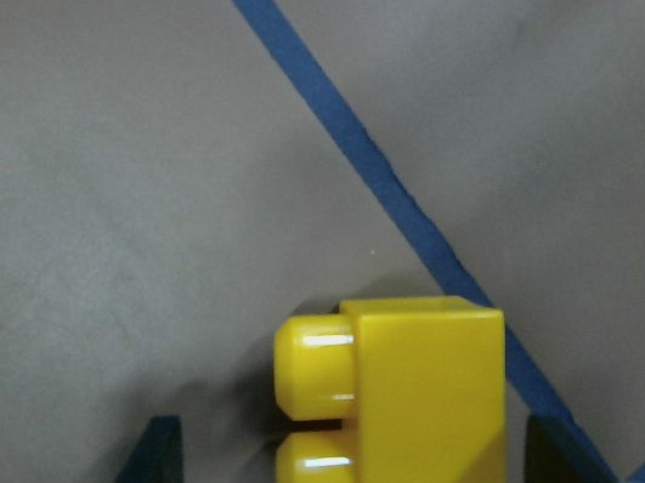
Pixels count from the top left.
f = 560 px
In the photo, the yellow block seen at column 409, row 370 is found to the right of the gripper.
In the gripper frame, the vertical correction needed to align with the yellow block seen at column 409, row 370 is 0.023 metres up.
